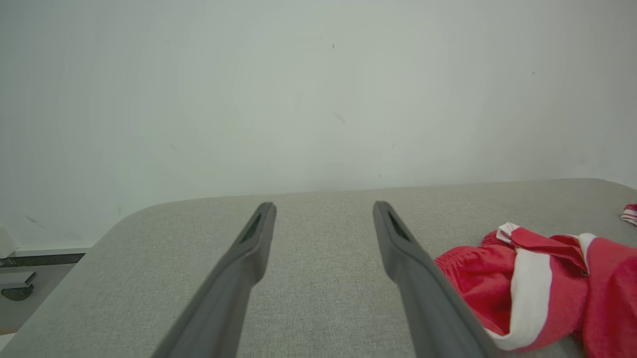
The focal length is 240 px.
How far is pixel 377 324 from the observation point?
8.56 inches

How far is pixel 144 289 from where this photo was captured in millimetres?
260

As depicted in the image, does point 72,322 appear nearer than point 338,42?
Yes

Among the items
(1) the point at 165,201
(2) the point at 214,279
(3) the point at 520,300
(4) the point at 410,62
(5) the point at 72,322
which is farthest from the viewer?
(1) the point at 165,201

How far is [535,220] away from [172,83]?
0.755 m

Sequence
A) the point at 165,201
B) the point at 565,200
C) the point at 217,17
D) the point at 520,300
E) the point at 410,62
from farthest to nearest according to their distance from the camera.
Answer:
the point at 165,201 → the point at 410,62 → the point at 217,17 → the point at 565,200 → the point at 520,300

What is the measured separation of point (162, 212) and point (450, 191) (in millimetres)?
514

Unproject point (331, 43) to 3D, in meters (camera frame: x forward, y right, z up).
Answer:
(0.558, 0.026, 0.339)

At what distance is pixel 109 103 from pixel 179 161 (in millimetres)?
199

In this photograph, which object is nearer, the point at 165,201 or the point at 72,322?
the point at 72,322

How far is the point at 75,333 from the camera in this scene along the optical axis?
220 millimetres

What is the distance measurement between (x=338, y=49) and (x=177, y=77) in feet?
1.237

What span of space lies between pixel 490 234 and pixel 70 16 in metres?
0.859

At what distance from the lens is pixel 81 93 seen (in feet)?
1.760

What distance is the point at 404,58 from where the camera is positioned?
59.2 centimetres

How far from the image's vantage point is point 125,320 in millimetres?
228

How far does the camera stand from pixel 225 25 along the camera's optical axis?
1.696 ft

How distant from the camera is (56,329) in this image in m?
0.226

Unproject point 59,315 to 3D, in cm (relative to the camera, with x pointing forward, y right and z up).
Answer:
(24.0, -27.5, -13.3)

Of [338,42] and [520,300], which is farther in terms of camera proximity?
[338,42]

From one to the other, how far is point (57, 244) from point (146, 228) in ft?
2.128

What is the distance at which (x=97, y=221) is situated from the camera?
689 mm

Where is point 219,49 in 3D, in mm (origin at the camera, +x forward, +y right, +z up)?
(536, -225, 314)
